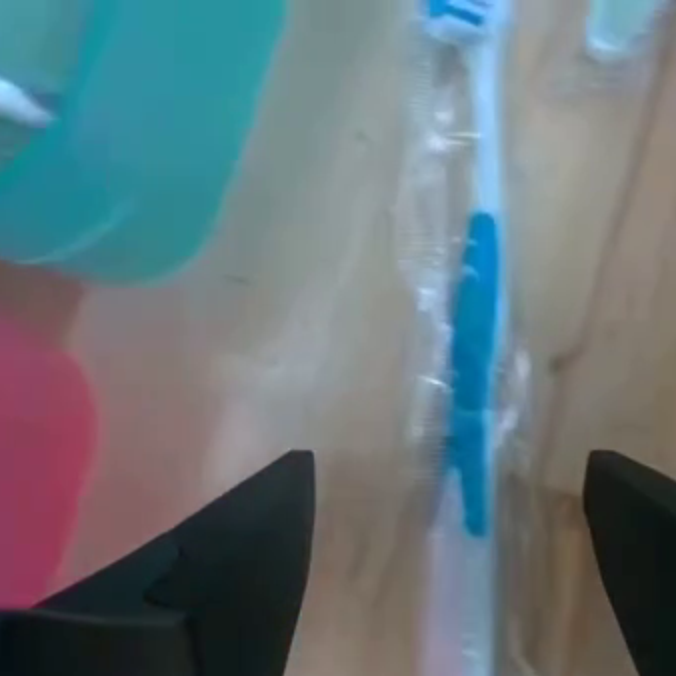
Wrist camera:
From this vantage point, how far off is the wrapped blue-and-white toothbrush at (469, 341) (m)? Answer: From the viewpoint of this photo, the wrapped blue-and-white toothbrush at (469, 341) is 0.129 m away.
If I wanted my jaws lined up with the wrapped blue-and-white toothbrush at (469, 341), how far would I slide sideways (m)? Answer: Relative to the jaws, the side-to-side position of the wrapped blue-and-white toothbrush at (469, 341) is 0.003 m right.
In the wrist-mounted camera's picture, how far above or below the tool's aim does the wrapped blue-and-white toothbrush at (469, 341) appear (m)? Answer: For the arm to point straight at the wrapped blue-and-white toothbrush at (469, 341), its up/down shift in the gripper's own frame is 0.016 m up.
